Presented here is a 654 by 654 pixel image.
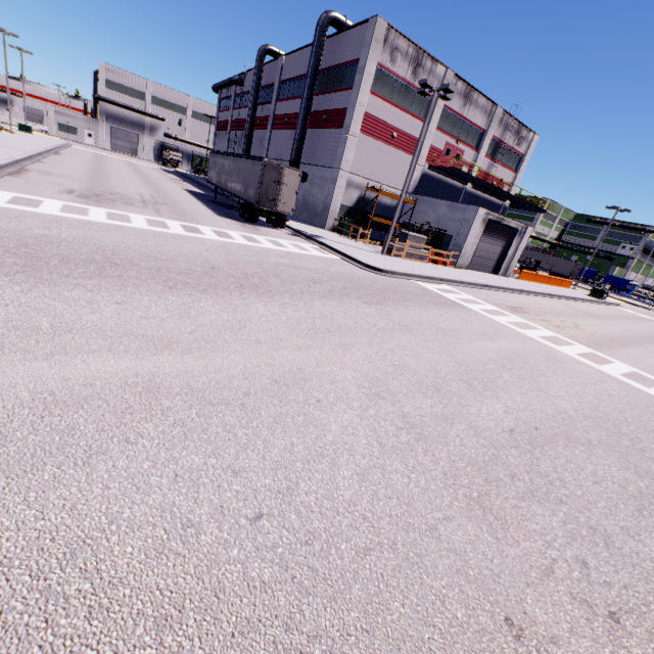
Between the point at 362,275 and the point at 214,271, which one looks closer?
the point at 214,271

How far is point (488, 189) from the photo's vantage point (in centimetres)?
3462

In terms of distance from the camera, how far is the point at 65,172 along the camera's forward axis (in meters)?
21.4

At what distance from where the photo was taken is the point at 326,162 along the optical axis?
2830 cm

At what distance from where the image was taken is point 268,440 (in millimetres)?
4027

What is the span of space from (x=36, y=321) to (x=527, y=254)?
7330cm

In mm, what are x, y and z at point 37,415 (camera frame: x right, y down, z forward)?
(-3097, 945, 3496)

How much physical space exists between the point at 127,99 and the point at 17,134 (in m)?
37.2

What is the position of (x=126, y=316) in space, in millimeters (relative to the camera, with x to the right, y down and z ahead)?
(-3660, -196, 5961)

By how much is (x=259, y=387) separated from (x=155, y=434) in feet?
5.31

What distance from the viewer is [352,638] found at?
2.42m

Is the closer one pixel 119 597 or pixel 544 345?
pixel 119 597

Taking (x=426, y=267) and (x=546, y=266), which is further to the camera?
(x=546, y=266)

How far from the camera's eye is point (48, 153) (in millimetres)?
28875

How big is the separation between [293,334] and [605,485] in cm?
586

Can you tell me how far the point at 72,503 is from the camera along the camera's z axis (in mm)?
2775

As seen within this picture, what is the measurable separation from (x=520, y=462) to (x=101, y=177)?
30.0m

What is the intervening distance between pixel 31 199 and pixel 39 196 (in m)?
1.00

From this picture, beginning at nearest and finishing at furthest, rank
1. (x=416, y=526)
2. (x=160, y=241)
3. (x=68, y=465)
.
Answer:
1. (x=68, y=465)
2. (x=416, y=526)
3. (x=160, y=241)

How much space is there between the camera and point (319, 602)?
257 centimetres

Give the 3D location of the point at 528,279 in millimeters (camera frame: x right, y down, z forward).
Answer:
(21081, -4963, 34156)

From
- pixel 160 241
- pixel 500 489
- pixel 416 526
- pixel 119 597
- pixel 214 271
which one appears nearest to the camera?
pixel 119 597

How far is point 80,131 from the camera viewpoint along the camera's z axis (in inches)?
2574
